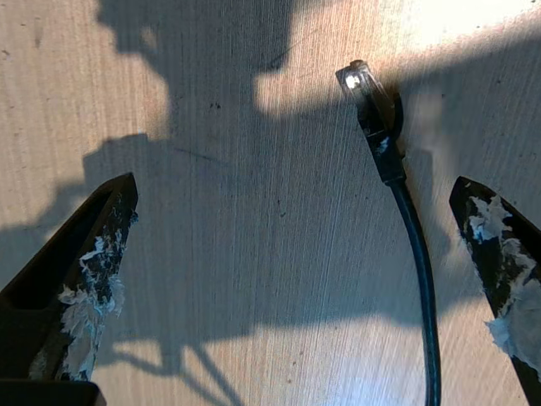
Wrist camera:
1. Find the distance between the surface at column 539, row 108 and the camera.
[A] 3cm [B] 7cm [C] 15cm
C
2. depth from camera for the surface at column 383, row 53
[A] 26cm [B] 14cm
B
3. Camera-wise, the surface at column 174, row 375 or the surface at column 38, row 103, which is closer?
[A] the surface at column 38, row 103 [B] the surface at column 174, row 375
A
